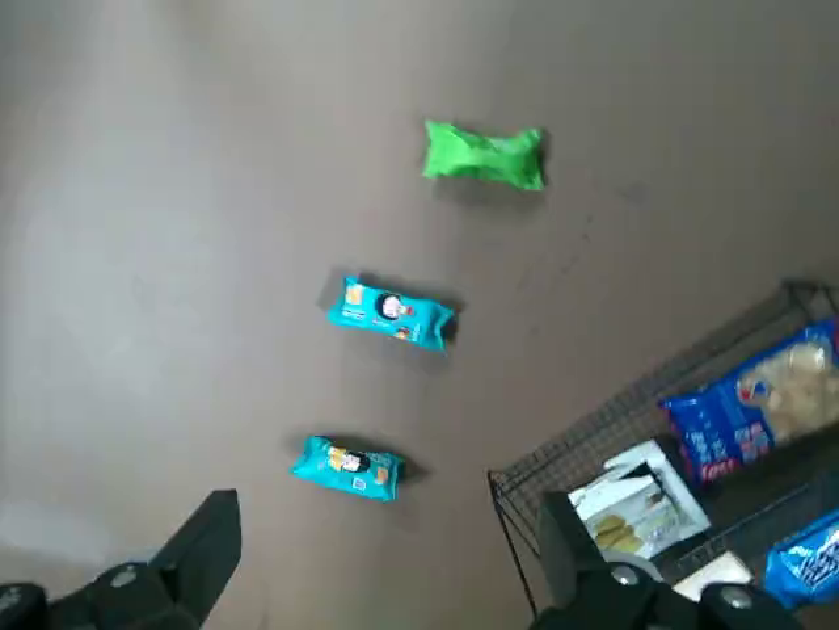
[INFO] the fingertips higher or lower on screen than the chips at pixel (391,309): Lower
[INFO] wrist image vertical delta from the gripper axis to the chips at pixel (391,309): Up: 0.7 inches
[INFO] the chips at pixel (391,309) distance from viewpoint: 21.4 inches
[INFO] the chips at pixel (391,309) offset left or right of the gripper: Left: 1.0 inches
